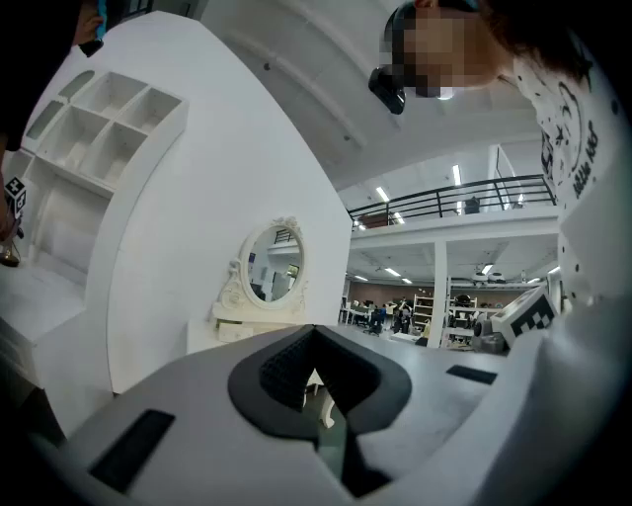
In camera coordinates, the point at (314, 251) has a depth of 5 ft.
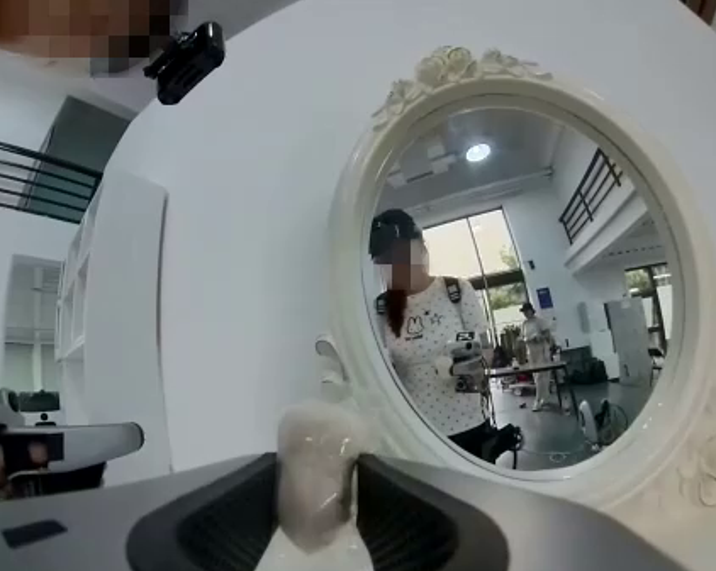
In camera coordinates, the point at (555, 334) has a depth of 1 ft.
